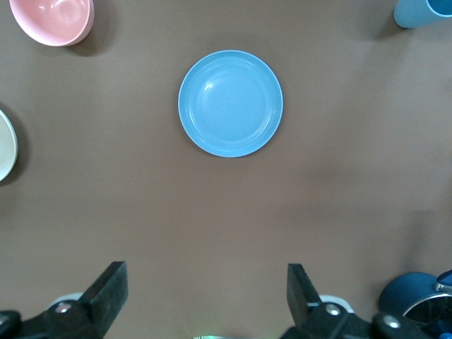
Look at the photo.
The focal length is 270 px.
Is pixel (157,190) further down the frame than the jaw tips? no
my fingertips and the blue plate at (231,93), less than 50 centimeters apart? yes
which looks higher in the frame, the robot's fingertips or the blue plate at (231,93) the blue plate at (231,93)
